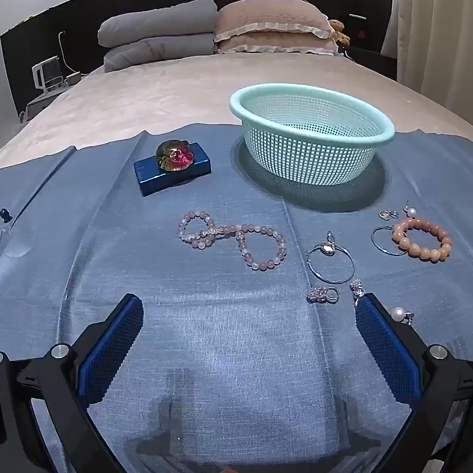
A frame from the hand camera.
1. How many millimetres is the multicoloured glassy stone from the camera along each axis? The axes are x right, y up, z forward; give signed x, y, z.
(-85, 78, 288)
